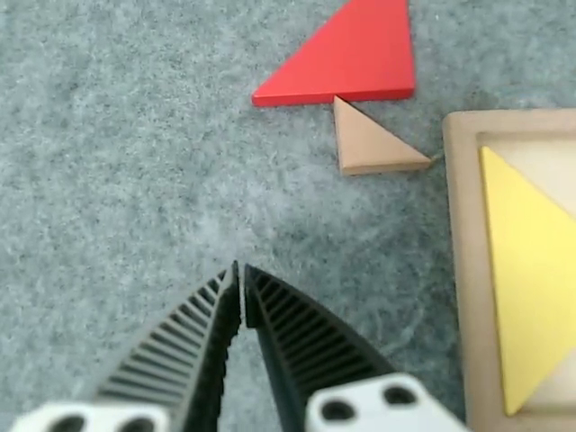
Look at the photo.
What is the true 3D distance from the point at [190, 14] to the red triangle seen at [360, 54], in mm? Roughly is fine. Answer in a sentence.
A string stretched from the point at [190, 14] to the red triangle seen at [360, 54] would measure 86 millimeters.

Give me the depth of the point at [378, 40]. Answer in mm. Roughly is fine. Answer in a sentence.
The point at [378, 40] has a depth from the camera of 177 millimeters.

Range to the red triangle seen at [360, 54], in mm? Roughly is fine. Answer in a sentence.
The red triangle seen at [360, 54] lies at roughly 176 millimeters from the camera.

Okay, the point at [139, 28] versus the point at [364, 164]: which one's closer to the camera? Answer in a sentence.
In this photo, of the point at [139, 28] and the point at [364, 164], the one closer to the camera is the point at [364, 164].

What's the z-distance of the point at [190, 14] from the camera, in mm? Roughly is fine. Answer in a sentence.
In this image, the depth of the point at [190, 14] is roughly 198 millimeters.

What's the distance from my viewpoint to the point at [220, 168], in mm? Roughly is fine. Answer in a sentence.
Relative to the camera, the point at [220, 168] sits at a depth of 178 millimeters.

